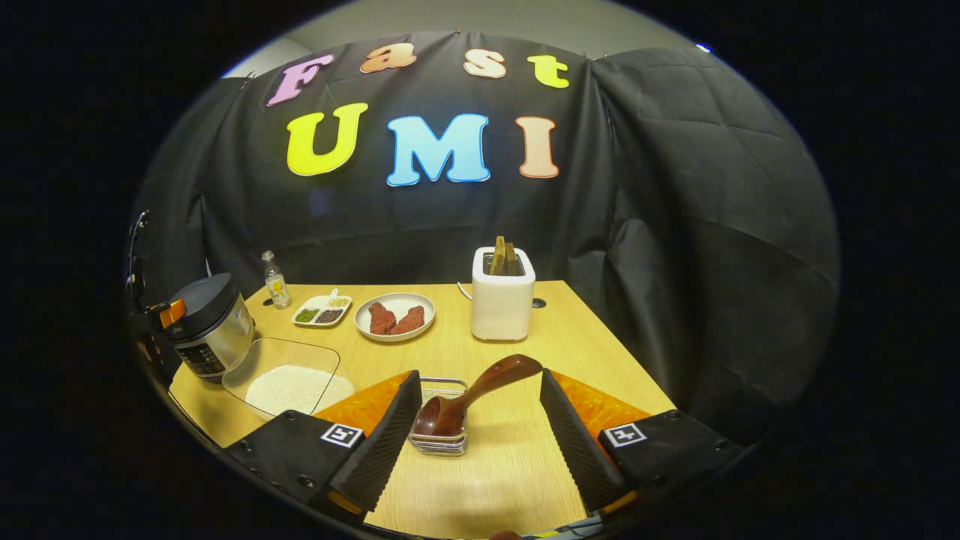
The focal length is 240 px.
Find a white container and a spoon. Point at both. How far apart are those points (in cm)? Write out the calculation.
White container: pixel (501, 306), depth ≈ 45.6 cm
Spoon: pixel (445, 415), depth ≈ 21.2 cm
Gap in the image plane ≈ 12.6 cm
Depth gap = 45.6 − 21.2 = 24.4 cm
Straight-line distance = √(gap in the image plane² + depth gap²) = √(12.6² + 24.4²) = 27.5 cm
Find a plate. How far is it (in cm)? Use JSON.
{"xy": [398, 302], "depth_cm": 62.2}
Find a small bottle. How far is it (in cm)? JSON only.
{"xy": [285, 297], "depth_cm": 55.1}
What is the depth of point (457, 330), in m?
0.530
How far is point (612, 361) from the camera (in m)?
0.403
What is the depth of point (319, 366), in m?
0.369
